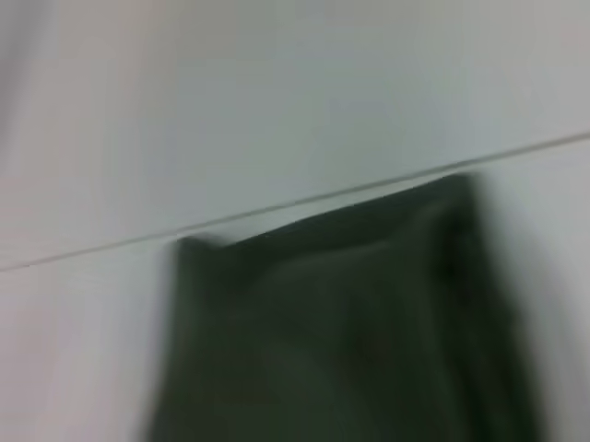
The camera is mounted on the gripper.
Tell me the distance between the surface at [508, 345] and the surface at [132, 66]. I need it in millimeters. 619
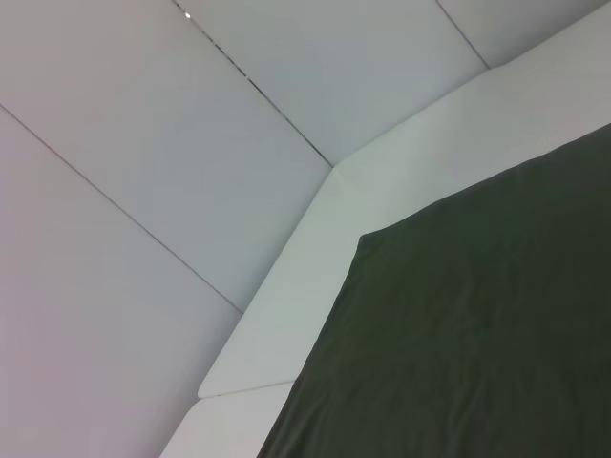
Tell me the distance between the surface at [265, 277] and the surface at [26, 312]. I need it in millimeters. 405
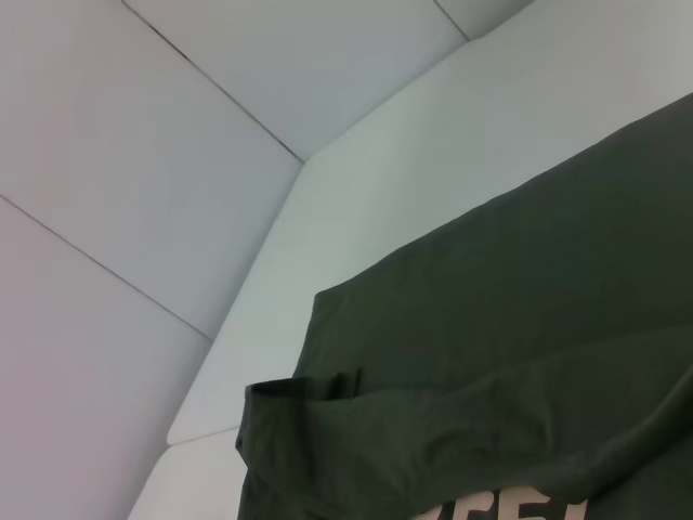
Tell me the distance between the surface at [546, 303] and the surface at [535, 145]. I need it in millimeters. 213
